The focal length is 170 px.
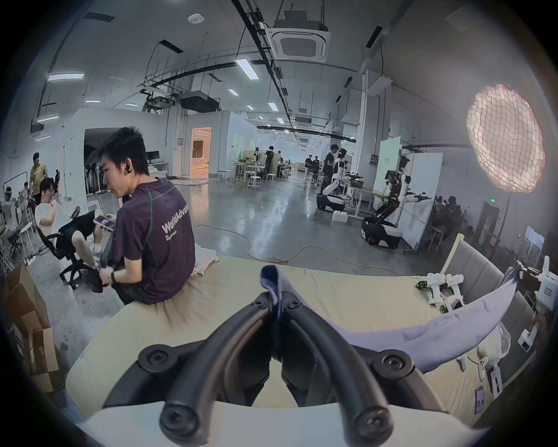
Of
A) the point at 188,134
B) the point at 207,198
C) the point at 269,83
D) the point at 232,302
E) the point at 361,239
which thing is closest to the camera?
the point at 232,302

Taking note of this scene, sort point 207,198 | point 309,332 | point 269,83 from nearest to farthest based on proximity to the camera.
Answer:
point 309,332
point 207,198
point 269,83

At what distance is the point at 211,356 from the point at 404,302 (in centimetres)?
105.2

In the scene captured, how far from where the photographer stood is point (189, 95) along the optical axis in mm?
4123

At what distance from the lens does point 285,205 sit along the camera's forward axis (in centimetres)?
391.7

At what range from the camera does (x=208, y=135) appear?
6.089m

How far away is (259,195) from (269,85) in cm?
449.3

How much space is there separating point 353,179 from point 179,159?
663.8 cm

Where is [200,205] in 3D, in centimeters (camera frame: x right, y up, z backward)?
(-176.3, 41.1, -339.5)

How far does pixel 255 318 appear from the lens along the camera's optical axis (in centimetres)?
7.5

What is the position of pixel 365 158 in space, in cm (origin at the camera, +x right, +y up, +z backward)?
(293.9, 224.3, -483.9)

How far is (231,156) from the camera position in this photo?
6221mm

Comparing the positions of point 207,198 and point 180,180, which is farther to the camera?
point 180,180

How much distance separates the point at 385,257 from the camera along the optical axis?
6.887 ft

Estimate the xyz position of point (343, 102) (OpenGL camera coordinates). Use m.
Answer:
(2.626, 4.999, -5.237)

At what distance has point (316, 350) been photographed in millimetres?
55

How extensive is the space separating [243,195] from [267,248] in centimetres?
277.4

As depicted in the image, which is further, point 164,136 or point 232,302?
point 164,136

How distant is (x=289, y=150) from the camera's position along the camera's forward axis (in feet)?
21.513

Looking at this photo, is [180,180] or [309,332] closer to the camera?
[309,332]

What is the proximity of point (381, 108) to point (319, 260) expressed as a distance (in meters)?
5.881

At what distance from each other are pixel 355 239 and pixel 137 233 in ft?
9.277

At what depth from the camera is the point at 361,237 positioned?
2706 millimetres
